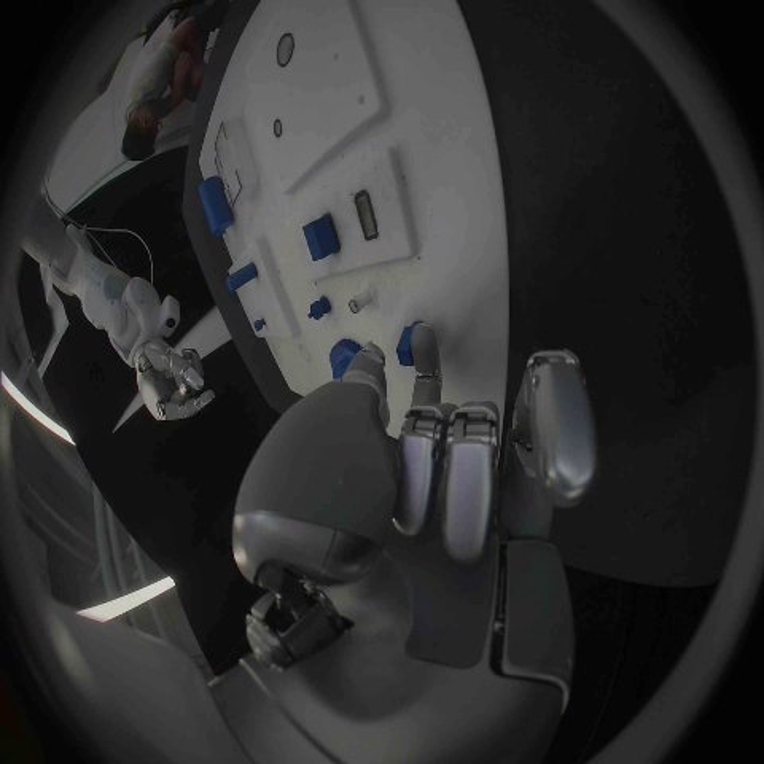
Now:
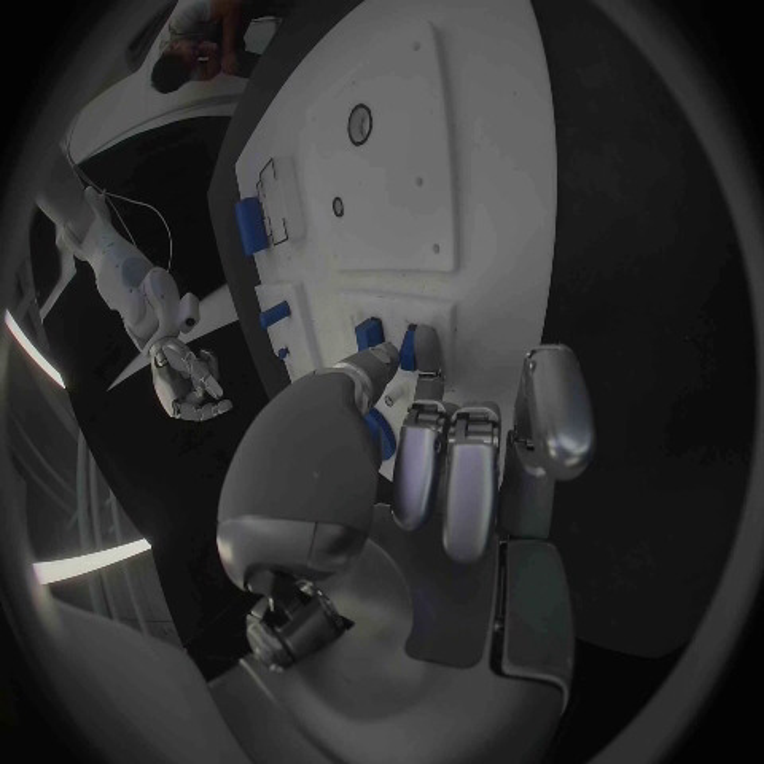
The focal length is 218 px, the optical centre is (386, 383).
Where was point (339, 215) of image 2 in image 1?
[280, 135]
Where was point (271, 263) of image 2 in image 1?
[238, 236]
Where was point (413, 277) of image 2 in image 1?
[353, 153]
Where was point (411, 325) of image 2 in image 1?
[356, 195]
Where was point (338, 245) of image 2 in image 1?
[283, 166]
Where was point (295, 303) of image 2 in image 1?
[260, 259]
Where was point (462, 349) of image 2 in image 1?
[417, 199]
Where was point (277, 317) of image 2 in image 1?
[245, 279]
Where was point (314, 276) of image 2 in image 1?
[272, 219]
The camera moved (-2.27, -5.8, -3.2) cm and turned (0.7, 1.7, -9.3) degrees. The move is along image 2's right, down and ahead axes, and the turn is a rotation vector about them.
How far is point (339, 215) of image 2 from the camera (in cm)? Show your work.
Match in image 1: (280, 135)
Lens distortion: too large to triangulate
Depth ~ 14.2 cm
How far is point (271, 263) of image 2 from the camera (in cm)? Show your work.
Match in image 1: (238, 236)
Lens distortion: too large to triangulate
Depth ~ 26.4 cm
